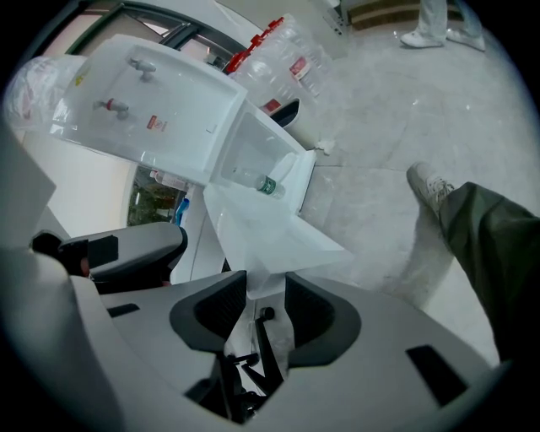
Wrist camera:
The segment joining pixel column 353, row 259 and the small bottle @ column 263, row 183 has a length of 40 centimetres.
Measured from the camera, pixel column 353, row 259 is 35 centimetres away.
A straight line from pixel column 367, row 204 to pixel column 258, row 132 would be 45 centimetres long.
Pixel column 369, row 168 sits 37 centimetres from the camera.
